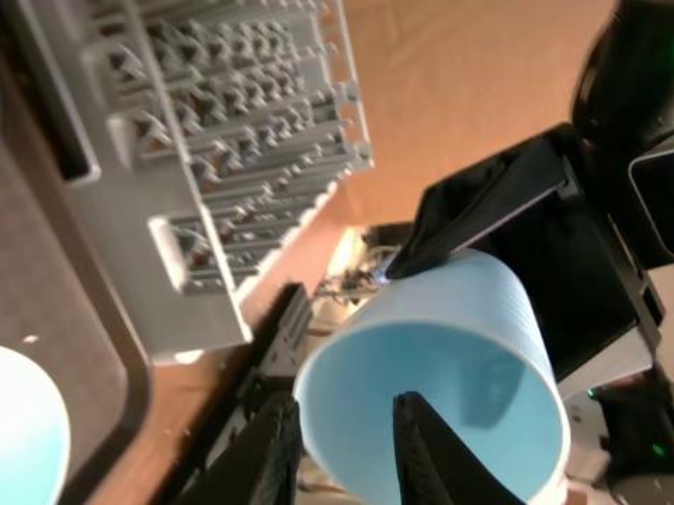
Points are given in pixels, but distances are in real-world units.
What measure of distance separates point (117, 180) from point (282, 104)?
370 millimetres

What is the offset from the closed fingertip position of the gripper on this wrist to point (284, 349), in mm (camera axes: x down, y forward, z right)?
(86, 465, -65)

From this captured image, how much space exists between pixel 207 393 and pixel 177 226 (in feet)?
0.67

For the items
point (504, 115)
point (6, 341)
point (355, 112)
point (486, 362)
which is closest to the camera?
point (486, 362)

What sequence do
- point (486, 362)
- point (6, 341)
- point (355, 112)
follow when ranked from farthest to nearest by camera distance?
1. point (355, 112)
2. point (6, 341)
3. point (486, 362)

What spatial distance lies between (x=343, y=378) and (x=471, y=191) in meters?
0.10

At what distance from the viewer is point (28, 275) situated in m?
0.29

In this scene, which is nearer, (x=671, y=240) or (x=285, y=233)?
(x=671, y=240)

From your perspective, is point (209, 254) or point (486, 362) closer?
point (486, 362)

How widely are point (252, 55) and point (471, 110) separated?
433 millimetres

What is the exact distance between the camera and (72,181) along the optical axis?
30.8 centimetres

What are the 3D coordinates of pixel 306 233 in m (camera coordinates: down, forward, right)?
(-0.030, 0.725, -0.048)

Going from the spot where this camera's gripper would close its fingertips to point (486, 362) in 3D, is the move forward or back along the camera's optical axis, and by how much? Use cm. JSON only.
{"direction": "forward", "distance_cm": 3.5}

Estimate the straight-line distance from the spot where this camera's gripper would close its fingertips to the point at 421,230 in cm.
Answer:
10.3

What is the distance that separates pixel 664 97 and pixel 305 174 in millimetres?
494

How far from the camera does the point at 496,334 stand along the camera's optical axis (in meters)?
0.11

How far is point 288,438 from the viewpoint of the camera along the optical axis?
0.279 feet

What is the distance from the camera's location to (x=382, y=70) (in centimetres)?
81.3

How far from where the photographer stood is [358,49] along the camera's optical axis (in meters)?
0.80

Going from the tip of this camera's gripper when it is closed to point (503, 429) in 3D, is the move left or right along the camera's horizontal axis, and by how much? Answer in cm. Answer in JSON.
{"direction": "right", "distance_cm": 4.7}

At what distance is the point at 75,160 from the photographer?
0.998 ft

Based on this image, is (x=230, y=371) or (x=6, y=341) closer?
(x=6, y=341)

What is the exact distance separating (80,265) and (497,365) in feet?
0.97

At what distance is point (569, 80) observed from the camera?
76.5 centimetres

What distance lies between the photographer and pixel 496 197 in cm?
16.4

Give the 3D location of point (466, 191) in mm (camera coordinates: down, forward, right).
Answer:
(-27, 198, 56)

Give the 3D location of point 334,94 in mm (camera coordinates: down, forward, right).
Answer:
(-246, 710, -3)
